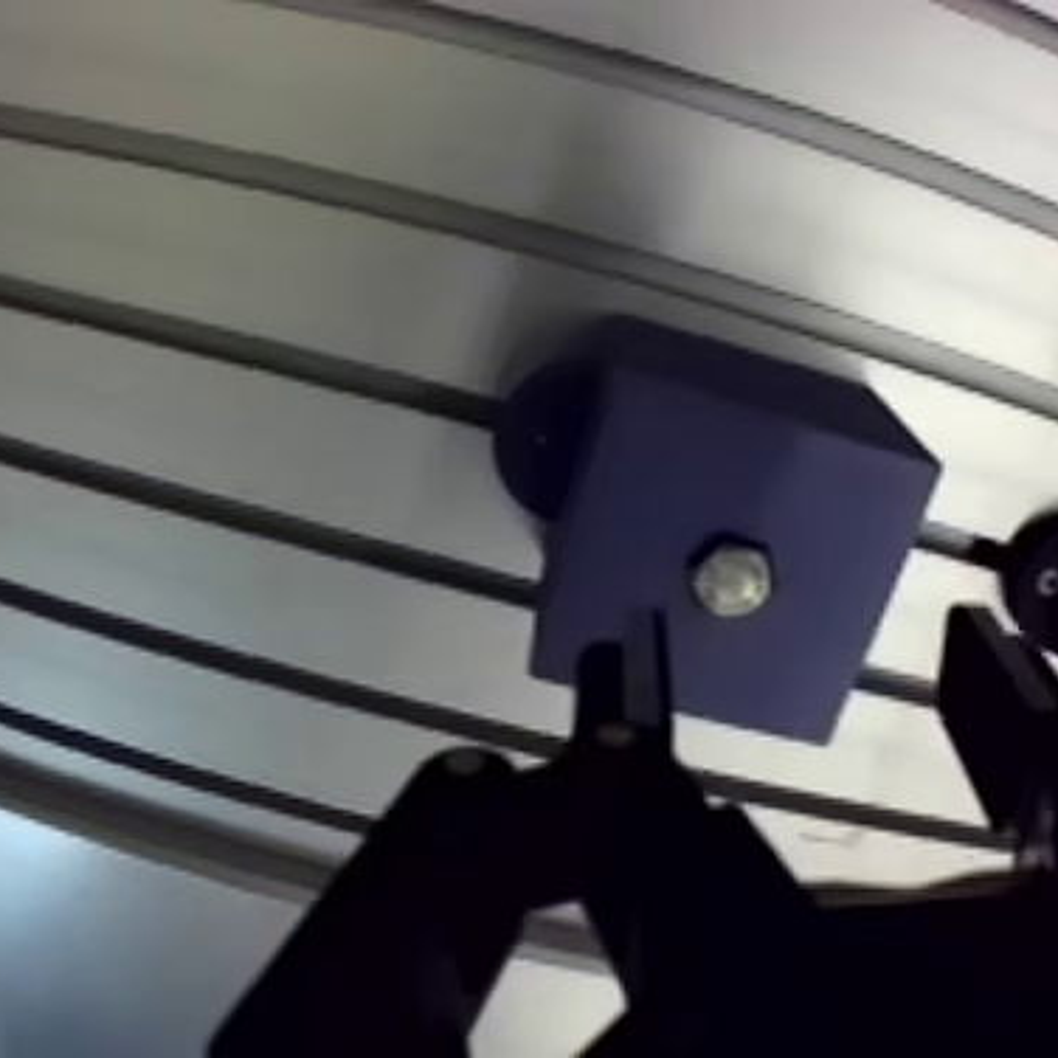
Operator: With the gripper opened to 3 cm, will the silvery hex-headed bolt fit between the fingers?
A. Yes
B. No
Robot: A
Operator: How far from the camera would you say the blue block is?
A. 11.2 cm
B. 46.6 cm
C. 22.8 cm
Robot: C
